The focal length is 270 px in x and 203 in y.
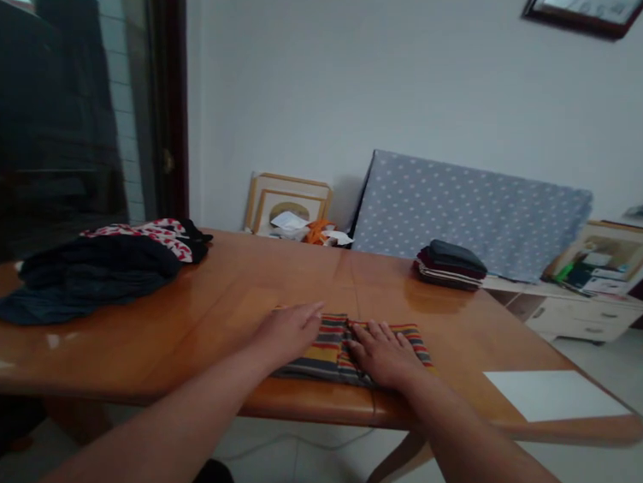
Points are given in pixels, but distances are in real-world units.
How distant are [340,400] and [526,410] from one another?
0.279m

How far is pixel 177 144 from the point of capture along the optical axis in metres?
1.423

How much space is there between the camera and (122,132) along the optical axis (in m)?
1.422

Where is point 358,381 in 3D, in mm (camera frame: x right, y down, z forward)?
(53, 267, 363)

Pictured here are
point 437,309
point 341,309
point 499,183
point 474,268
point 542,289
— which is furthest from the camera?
point 542,289

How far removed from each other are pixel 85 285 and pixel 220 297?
0.721 ft

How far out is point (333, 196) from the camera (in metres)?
1.741

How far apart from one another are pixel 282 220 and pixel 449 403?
1531mm

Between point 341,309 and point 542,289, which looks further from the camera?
point 542,289

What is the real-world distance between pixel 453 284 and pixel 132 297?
838 millimetres

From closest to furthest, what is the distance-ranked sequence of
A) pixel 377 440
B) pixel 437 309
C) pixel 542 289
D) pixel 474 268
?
pixel 437 309 → pixel 474 268 → pixel 377 440 → pixel 542 289

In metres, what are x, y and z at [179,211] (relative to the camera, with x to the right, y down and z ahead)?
(-0.760, -0.209, 1.548)

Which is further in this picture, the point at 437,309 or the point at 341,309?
the point at 437,309

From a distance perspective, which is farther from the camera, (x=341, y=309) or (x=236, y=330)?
(x=341, y=309)

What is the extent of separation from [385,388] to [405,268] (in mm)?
630

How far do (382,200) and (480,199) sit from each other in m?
0.553

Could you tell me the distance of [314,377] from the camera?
363 millimetres

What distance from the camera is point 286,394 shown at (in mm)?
347

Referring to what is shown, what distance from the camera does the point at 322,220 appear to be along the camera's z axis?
1.673 metres

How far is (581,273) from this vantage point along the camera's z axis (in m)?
1.829

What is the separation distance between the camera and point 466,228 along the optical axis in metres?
1.606

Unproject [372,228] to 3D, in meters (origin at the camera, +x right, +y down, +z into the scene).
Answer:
(0.299, -0.097, 1.585)

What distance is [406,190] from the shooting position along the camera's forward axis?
150.3cm
